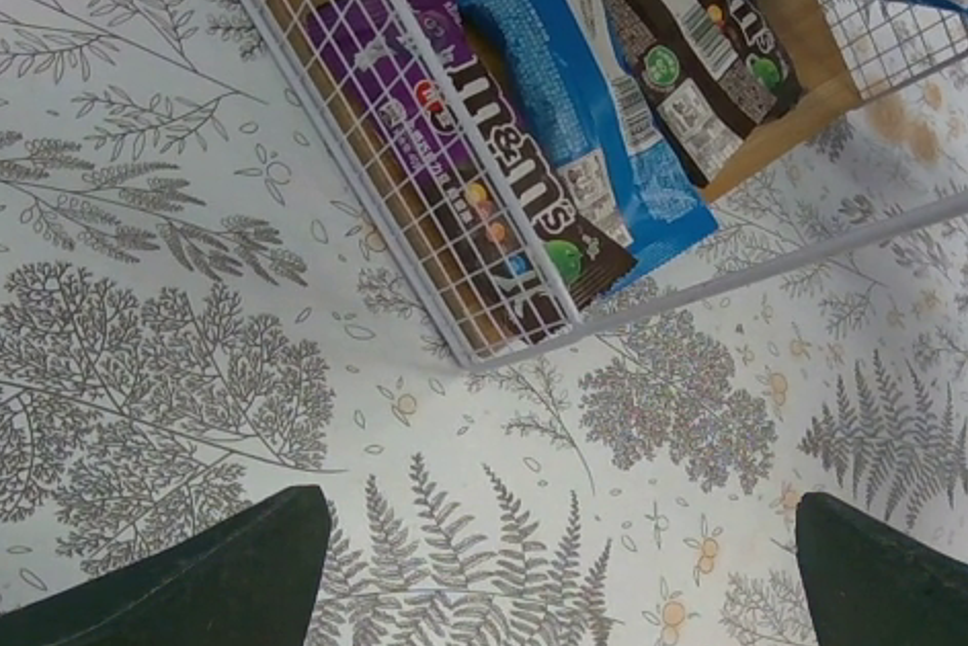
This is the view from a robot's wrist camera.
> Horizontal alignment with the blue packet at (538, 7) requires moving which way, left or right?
Left
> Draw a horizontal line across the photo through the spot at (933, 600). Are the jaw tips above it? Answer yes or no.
Yes
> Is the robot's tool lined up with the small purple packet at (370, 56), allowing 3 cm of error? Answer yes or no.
No
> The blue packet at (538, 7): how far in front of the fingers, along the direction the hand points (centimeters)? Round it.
23 cm
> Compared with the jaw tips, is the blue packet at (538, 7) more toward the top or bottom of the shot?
Top
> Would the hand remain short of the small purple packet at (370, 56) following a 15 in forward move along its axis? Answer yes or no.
No
